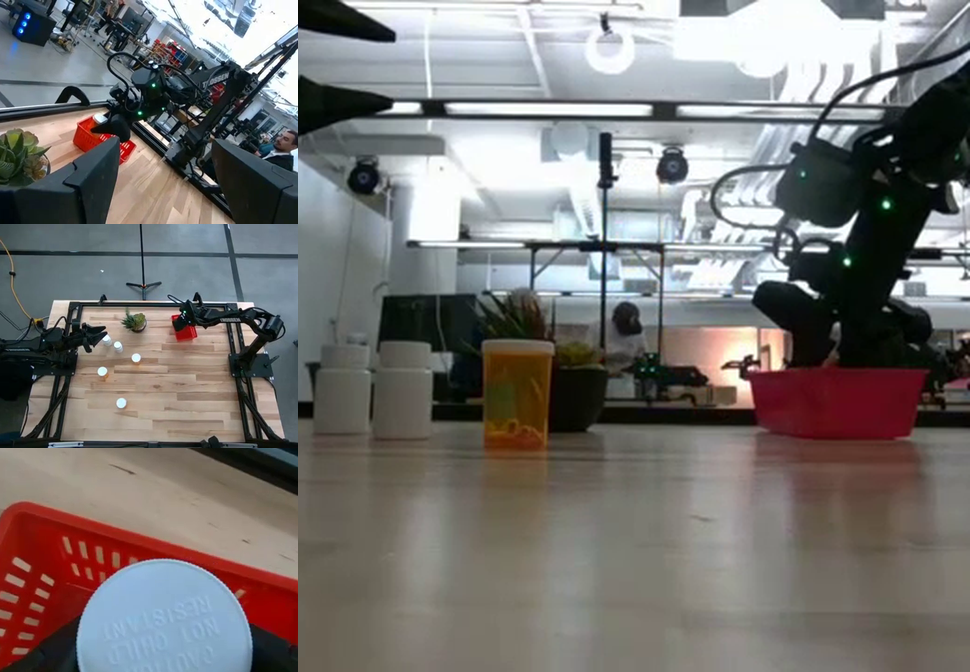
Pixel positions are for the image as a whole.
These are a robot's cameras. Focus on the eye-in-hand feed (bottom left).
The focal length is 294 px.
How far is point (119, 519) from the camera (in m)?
0.164
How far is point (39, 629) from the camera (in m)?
0.140
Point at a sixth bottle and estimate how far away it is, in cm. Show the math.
Location: (164, 643)
Endpoints: (76, 645), (252, 645)
Size in the image = 252 − 76 = 176 px
Actual size ≈ 4.6 cm
Distance from the camera = focal length × actual size ÷ size in the image = 294 × 4.6 ÷ 176 = 7.7 cm
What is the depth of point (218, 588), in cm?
7.7
